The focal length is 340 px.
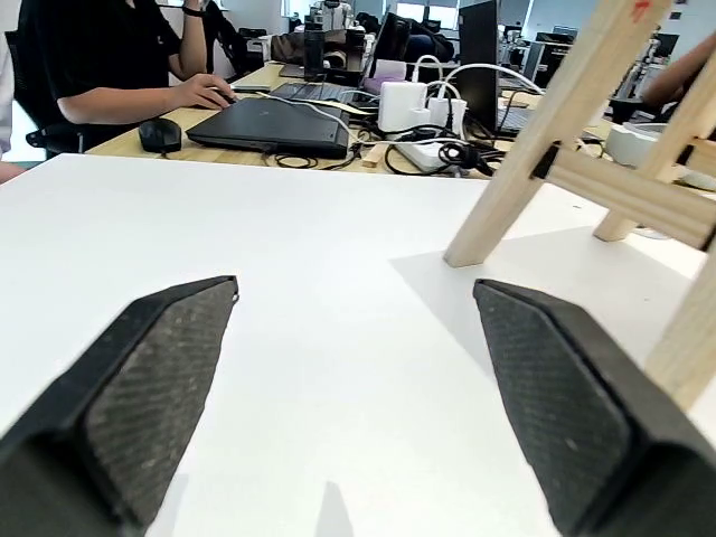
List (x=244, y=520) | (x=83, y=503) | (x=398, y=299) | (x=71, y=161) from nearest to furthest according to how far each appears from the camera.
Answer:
(x=83, y=503)
(x=244, y=520)
(x=398, y=299)
(x=71, y=161)

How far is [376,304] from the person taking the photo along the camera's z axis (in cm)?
26.5

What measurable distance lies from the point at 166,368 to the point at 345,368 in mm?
155

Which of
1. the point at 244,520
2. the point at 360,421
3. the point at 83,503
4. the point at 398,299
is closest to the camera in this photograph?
the point at 83,503

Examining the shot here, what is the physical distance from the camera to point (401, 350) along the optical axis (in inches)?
8.97

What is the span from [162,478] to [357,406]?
0.14 metres

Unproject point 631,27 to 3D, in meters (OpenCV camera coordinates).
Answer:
(0.154, -0.139, 0.186)

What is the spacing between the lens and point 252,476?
161 millimetres

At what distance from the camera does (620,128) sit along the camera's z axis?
57.4 centimetres

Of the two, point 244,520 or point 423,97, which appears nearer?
point 244,520

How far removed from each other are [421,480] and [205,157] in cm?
52.7

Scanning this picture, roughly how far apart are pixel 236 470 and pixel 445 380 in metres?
0.12

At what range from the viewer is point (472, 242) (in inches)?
11.36

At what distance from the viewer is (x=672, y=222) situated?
0.18m

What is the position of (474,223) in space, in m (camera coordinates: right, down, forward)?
(0.099, -0.045, 0.280)

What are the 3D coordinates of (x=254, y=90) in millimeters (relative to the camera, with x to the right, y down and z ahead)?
(-281, -523, 953)

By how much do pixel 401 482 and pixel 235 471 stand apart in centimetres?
7.9

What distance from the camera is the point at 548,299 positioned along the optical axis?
73 millimetres

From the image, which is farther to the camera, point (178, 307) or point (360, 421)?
point (360, 421)

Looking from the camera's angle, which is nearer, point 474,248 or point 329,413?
point 329,413

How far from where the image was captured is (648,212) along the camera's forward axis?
191mm

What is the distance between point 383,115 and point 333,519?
580 millimetres

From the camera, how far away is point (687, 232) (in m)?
0.17
